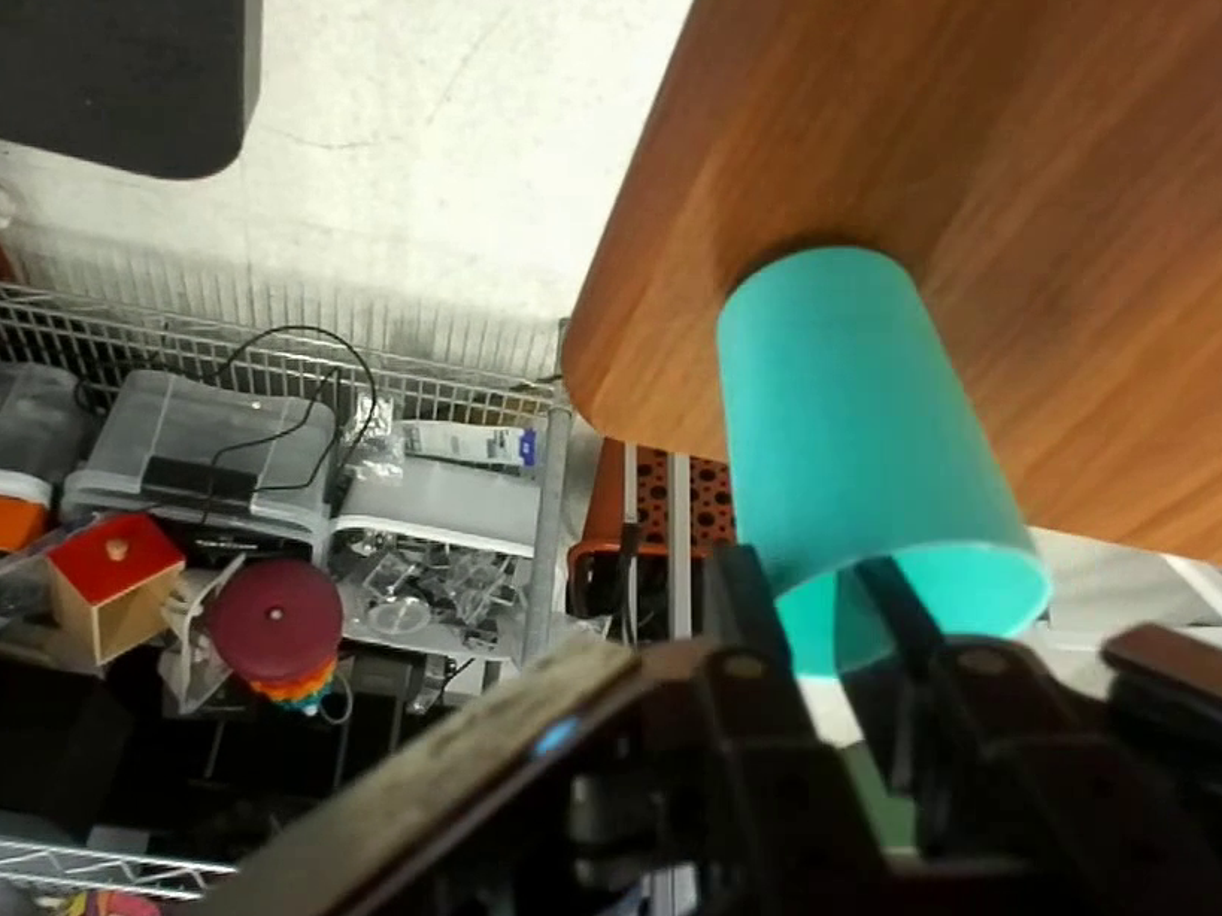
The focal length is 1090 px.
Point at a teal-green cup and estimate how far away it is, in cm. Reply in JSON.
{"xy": [866, 475], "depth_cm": 16.3}
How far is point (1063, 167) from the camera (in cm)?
18.1
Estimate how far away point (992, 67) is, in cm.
16.7
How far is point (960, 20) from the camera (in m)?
0.160
